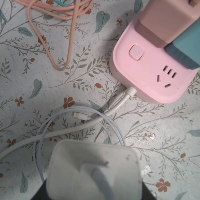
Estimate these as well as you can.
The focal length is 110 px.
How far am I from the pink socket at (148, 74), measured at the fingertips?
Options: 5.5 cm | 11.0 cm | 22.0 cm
11.0 cm
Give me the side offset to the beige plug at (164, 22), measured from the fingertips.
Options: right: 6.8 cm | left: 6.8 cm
right: 6.8 cm
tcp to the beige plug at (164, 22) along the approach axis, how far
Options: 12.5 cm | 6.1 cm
6.1 cm
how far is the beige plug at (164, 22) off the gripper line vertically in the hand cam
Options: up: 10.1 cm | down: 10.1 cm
up: 10.1 cm
